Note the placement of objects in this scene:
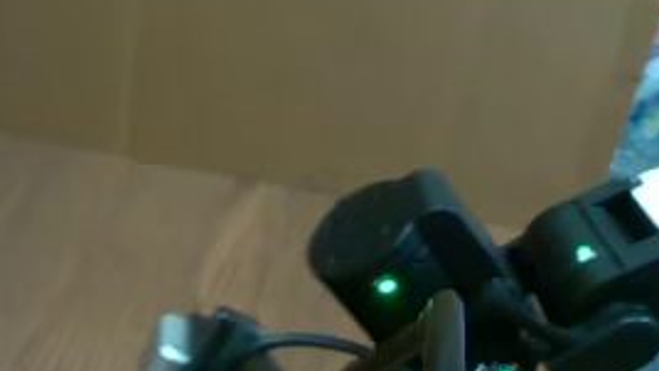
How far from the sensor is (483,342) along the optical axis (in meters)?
0.364

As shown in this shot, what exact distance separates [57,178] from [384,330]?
0.683 meters

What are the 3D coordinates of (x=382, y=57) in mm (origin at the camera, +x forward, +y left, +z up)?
(934, -64, 150)

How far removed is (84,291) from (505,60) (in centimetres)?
51.4

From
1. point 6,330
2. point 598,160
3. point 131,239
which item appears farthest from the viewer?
point 598,160

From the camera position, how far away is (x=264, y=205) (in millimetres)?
974

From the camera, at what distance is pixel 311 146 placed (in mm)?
995

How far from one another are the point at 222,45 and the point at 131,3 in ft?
0.354

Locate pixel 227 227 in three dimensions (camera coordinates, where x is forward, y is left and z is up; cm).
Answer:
(92.3, 10.9, -4.5)

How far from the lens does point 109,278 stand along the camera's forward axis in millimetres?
807

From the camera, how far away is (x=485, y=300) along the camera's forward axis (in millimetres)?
353

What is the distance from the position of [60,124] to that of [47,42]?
0.101m

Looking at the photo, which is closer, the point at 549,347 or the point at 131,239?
the point at 549,347

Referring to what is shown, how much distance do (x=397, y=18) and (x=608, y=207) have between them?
57.1 cm

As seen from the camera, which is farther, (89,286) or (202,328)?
(89,286)

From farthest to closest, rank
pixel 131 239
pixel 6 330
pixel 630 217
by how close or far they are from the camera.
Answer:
pixel 131 239, pixel 6 330, pixel 630 217

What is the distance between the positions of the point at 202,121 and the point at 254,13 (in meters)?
0.151

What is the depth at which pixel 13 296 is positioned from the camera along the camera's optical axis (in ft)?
2.509

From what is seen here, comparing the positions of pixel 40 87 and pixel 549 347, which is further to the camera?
pixel 40 87

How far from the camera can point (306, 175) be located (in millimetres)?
1015

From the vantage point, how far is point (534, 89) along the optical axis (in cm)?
94.0

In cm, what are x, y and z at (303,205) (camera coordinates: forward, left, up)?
(99.1, 2.8, -2.3)

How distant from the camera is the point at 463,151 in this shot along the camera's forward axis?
0.984 m
